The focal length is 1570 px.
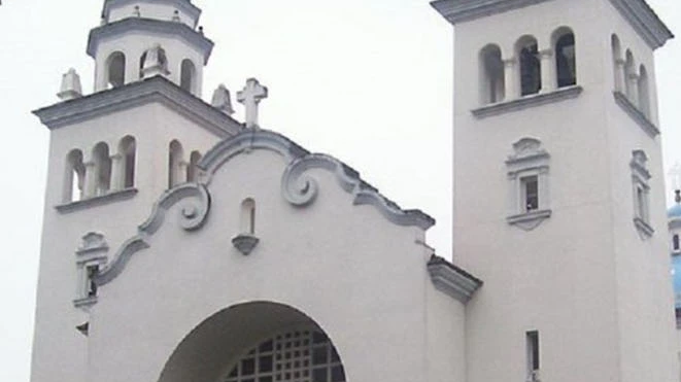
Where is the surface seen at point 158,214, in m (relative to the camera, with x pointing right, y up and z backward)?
(-4.32, -0.57, -37.71)

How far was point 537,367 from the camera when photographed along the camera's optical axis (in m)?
33.2

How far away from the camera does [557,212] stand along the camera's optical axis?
34.0 meters

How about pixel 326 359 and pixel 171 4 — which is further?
pixel 171 4

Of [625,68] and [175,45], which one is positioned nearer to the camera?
[625,68]

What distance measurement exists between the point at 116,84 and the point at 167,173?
10.3 feet

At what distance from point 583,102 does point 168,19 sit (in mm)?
13883

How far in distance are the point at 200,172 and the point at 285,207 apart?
9.22ft

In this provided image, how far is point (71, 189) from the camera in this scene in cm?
4313

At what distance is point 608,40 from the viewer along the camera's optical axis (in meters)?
35.1

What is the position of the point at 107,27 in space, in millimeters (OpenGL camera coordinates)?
(-6343, 4461, -43652)

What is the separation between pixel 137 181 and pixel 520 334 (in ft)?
40.8

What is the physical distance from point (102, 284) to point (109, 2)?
32.1 ft

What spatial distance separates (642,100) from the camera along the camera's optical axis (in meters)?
37.0

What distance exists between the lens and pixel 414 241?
3373 cm

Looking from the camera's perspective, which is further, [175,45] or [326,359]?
[175,45]

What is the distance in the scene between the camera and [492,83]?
120 feet

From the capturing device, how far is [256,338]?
37.4 metres

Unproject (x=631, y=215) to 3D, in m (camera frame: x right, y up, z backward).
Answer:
(6.38, -0.54, -34.31)

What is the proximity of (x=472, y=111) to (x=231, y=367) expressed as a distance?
844cm

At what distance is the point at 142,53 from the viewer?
4322 centimetres
